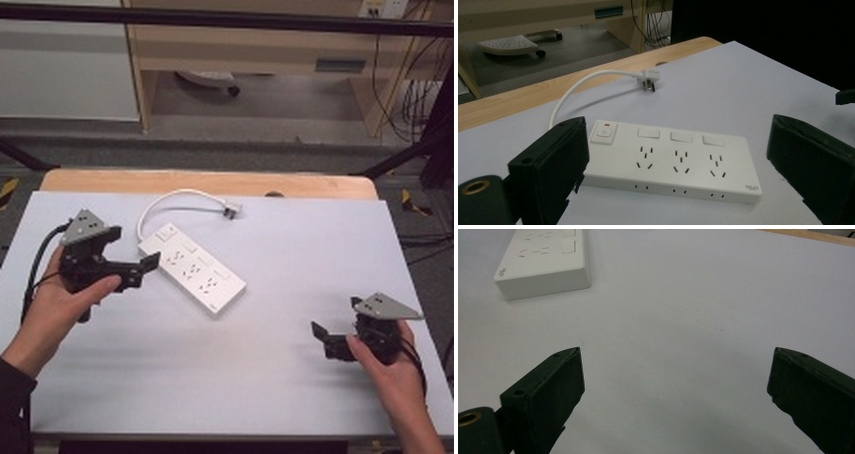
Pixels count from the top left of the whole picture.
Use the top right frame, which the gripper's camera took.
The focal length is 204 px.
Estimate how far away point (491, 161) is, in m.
0.252
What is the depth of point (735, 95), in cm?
39.9
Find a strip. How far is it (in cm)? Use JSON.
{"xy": [673, 162], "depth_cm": 24.5}
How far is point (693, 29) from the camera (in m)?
1.305
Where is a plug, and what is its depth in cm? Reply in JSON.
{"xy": [650, 78], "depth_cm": 36.4}
